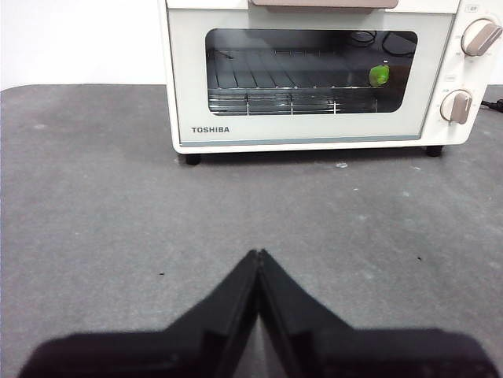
What's the lateral misalignment of the oven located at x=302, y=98 relative to the jaws?
Answer: Right by 5.0 centimetres
What advance is still needed to bring the fingertips level with the oven?
Answer: About 30.6 centimetres
Looking through the wrist camera, do I go up or down to face the oven head-on?
Answer: Up
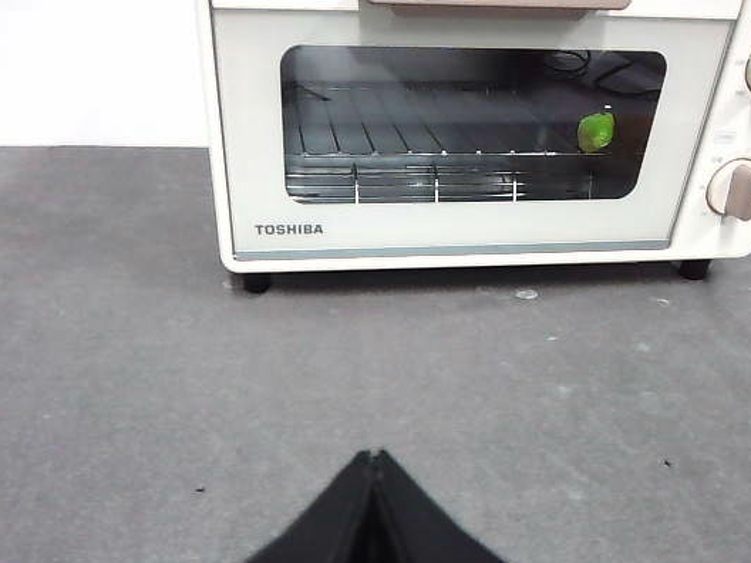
What's the lateral misalignment of the oven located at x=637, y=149 relative to the jaws?
Answer: Right by 16.5 centimetres
What advance is still needed to bring the fingertips level with the oven?
Answer: About 31.7 centimetres
Looking through the wrist camera, do I go up or down to face the oven head-on?
Answer: Up
